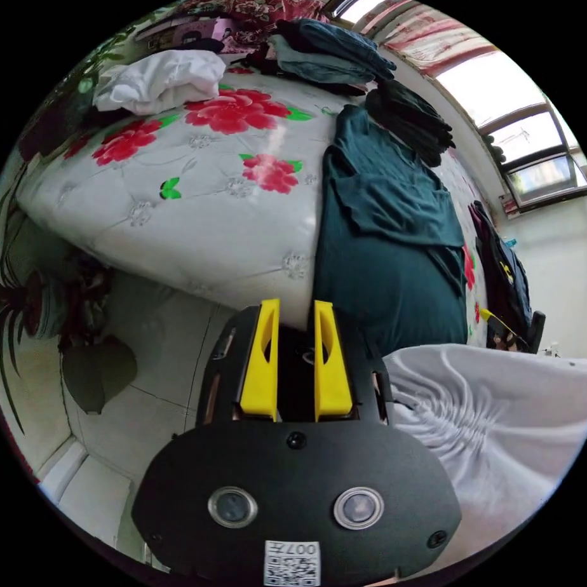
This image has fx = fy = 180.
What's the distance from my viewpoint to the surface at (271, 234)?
0.247m
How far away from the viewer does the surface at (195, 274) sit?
0.223m
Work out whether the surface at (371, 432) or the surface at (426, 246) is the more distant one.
The surface at (426, 246)
